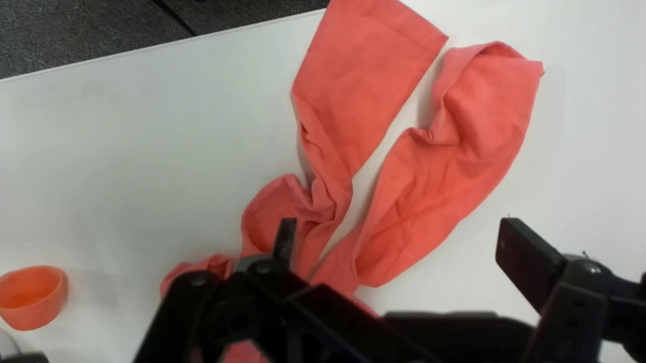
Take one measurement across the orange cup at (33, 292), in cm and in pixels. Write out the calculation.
Physical size ≈ 6.3 cm
Opposite edges: (33, 266), (33, 328)
Size in pixels = 328 - 266 = 62 px
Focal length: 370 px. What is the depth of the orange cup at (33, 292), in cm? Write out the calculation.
Distance = focal length × physical size / size in pixels = 370 × 6.3 / 62 = 37.6 cm
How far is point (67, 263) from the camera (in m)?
0.399
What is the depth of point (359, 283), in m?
0.402
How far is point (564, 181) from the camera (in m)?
0.384
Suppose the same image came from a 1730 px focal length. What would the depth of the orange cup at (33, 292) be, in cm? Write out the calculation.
Distance = focal length × physical size / size in pixels = 1730 × 6.3 / 62 = 175.8 cm
